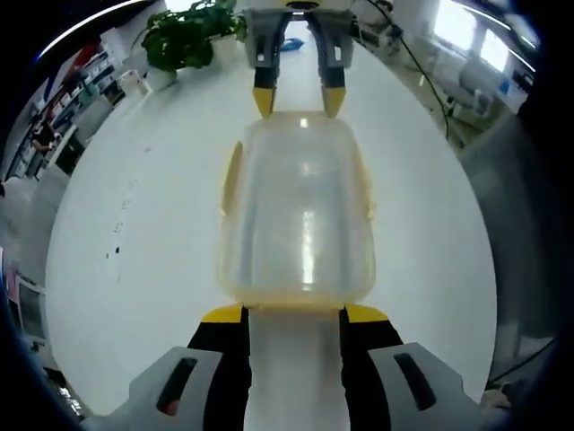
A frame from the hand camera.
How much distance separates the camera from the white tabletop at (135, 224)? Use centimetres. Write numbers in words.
Twenty-three centimetres.

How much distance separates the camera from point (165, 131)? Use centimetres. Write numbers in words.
Thirty-two centimetres.

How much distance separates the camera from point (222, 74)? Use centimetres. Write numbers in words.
Forty-two centimetres.

